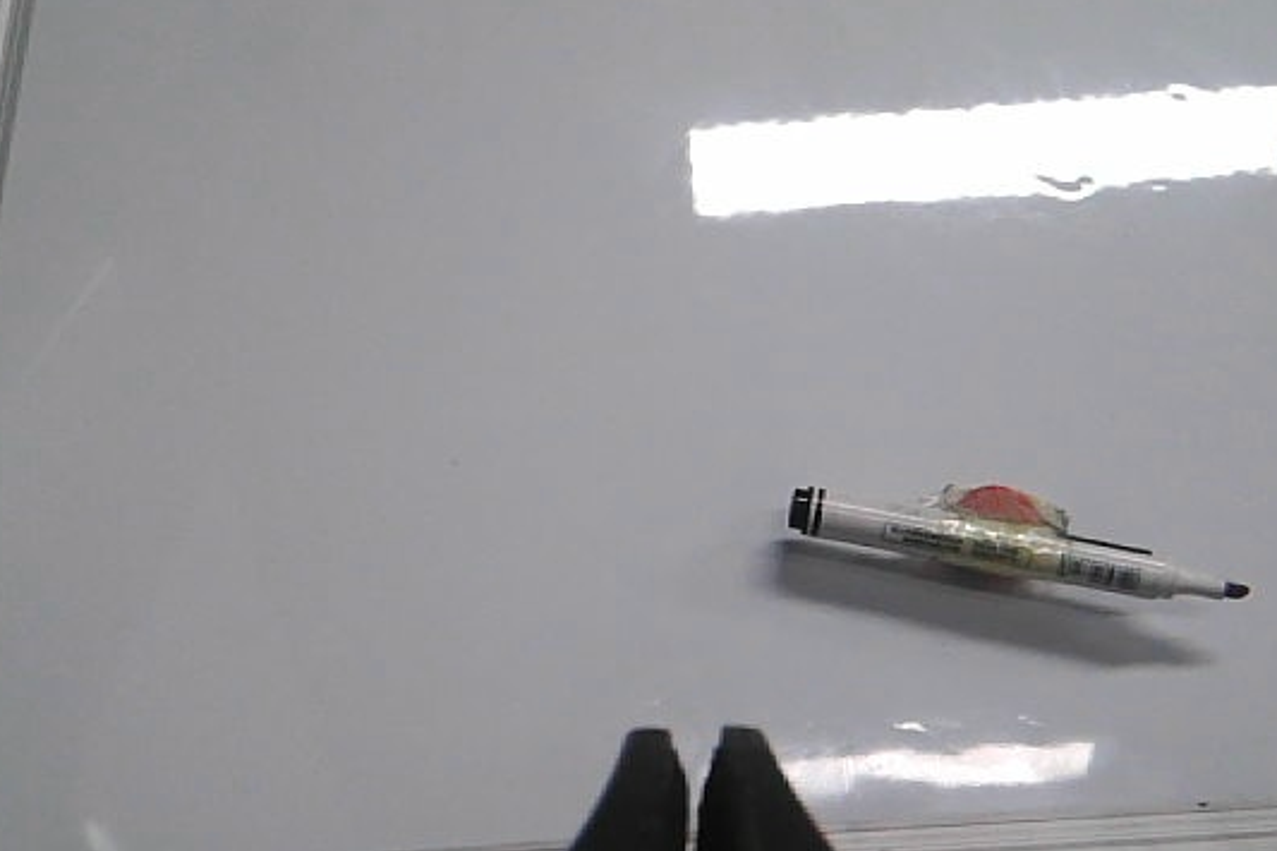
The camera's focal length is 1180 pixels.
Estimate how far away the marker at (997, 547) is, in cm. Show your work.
Actual span ≈ 13.5 cm
Endpoints: (792, 506), (1241, 596)
Apparent span = √((1241 − 792)² + (596 − 506)²) = 458 px
Distance = focal length × actual span ÷ apparent span = 1180 × 13.5 ÷ 458 = 34.8 cm
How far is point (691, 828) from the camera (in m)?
0.113
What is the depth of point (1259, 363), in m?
0.401
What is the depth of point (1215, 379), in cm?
39.8
